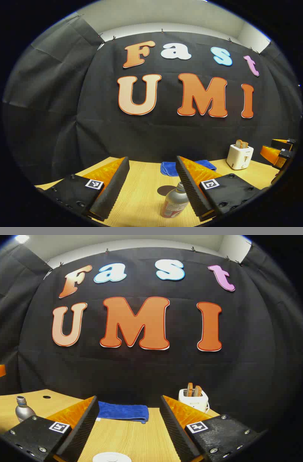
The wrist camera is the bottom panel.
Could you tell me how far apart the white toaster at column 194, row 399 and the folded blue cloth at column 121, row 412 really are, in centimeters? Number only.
36.5
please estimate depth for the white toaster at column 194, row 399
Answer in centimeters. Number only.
40.7
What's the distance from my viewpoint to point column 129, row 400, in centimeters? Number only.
61.2
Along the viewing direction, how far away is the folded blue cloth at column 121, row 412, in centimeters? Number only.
52.1
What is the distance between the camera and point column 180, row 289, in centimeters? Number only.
61.6
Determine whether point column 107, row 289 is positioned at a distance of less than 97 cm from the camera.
yes
